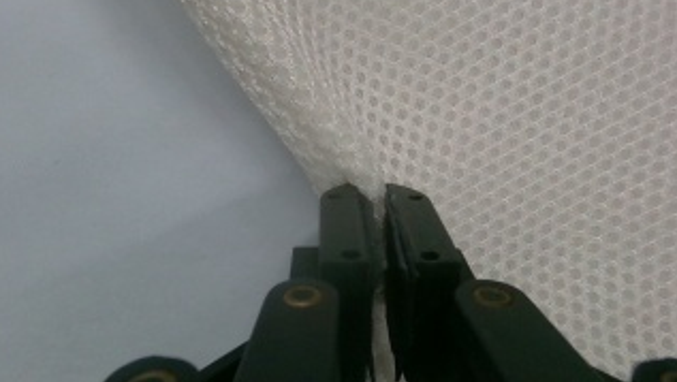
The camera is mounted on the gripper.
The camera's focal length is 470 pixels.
From the camera's point of view, is the spot at pixel (622,88) or the spot at pixel (11,97) farther away?
The spot at pixel (622,88).
how far between the spot at pixel (112,37) and the spot at pixel (605,263)
(in cm)
~16 centimetres.
Where along the depth axis is the spot at pixel (624,306), counting from the camera in cm?
~14 centimetres.
camera to the spot at pixel (233,338) distance pls
(in cm)
~13 centimetres.
Report the depth value at the spot at pixel (233,205). (in cm)
~14 centimetres.
Tell me how far it is between the spot at pixel (11,97) and the spot at pixel (233,205). (in cm)
~7 centimetres.
How far does the spot at pixel (605,263) lie from the point of view of this shot in cm?
~14 centimetres.
